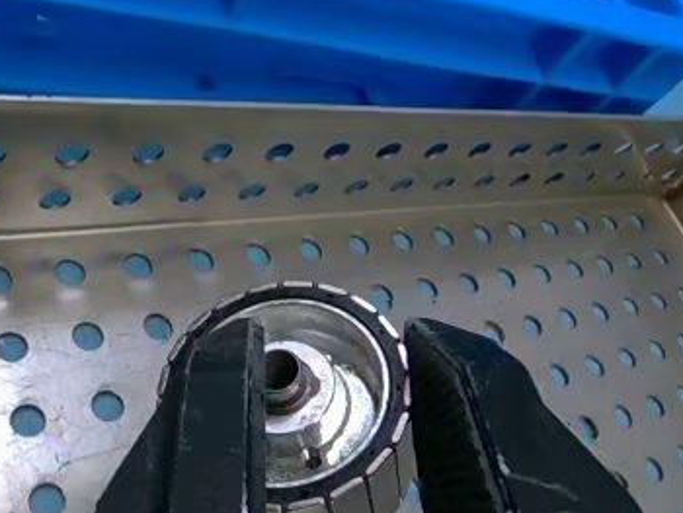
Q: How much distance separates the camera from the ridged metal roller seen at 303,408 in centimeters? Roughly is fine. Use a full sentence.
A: From the lens, the ridged metal roller seen at 303,408 is about 10 cm away.
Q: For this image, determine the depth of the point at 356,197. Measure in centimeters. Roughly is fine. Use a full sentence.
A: Looking through the camera, the point at 356,197 is about 19 cm away.
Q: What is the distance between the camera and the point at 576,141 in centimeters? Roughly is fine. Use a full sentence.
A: The range from the camera to the point at 576,141 is 21 cm.
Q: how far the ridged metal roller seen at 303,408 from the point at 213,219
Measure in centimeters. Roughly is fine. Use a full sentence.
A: The estimated distance from the point at 213,219 to the ridged metal roller seen at 303,408 is 8 cm.
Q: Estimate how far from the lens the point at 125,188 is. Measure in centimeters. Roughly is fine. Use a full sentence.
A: The z-distance from the camera to the point at 125,188 is 15 cm.
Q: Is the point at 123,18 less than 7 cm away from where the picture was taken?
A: Nope.
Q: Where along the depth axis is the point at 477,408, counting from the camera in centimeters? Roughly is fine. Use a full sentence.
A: The distance from the camera to the point at 477,408 comes out to 8 cm.
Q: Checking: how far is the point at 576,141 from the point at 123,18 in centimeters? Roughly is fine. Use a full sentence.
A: The distance separating the point at 576,141 and the point at 123,18 is roughly 12 cm.
